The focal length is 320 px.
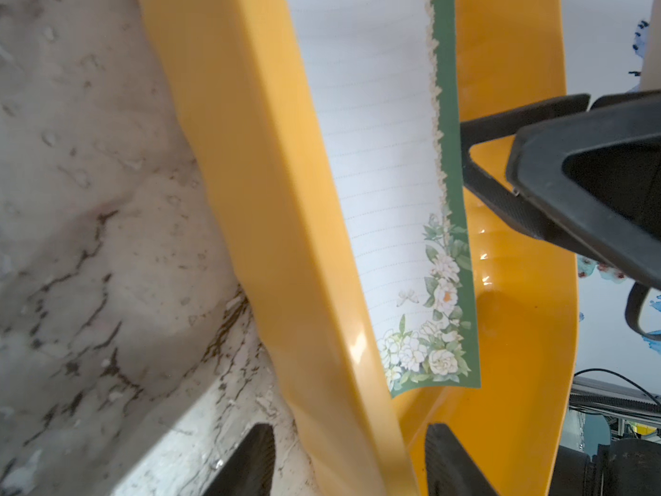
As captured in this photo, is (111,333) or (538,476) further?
(538,476)

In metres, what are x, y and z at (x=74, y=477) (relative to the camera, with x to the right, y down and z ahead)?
(-0.066, 0.056, 0.085)

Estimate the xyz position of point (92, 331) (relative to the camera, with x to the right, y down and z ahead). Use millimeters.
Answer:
(-64, 21, 88)

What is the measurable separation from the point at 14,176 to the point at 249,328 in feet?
0.25

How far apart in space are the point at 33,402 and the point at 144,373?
0.077ft

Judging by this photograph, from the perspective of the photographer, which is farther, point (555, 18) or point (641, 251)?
point (555, 18)

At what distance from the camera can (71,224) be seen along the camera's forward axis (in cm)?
8.6

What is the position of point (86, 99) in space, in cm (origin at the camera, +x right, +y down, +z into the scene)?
(-6.5, -3.7, 8.9)

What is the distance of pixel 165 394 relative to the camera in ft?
0.33

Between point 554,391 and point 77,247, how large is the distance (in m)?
0.27

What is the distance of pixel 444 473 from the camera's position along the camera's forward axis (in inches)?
2.69

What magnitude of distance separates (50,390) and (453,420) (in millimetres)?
206

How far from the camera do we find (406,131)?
0.13 m

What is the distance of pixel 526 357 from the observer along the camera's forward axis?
0.760 ft

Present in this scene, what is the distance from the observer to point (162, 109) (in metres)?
0.10

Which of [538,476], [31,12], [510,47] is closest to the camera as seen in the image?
[31,12]

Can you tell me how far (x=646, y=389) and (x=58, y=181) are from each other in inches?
31.99

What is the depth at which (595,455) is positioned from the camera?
298 millimetres

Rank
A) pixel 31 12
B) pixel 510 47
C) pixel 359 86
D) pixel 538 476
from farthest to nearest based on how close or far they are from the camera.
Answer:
pixel 510 47 → pixel 538 476 → pixel 359 86 → pixel 31 12

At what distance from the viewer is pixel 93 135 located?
9.0cm

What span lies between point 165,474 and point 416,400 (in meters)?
0.15

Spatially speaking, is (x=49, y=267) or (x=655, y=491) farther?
(x=655, y=491)

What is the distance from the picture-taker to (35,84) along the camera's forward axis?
0.269 feet
